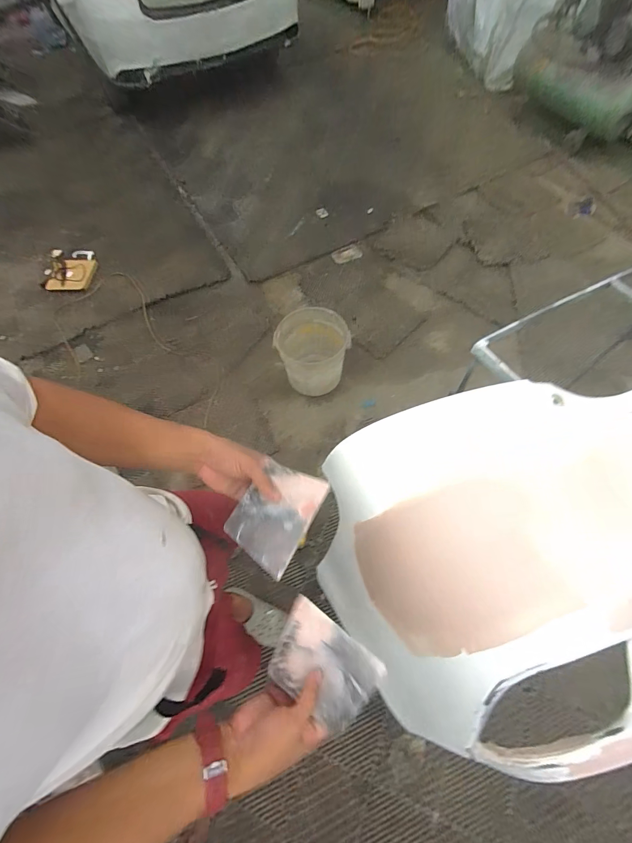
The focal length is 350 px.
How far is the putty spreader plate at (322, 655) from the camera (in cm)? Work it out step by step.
Edge pixels: (281, 632), (366, 705)
Actual size ≈ 14.8 cm
Apparent size = √((366 − 281)² + (705 − 632)²) = 112 px
Depth = focal length × actual size ÷ apparent size = 350 × 14.8 ÷ 112 = 46.2 cm
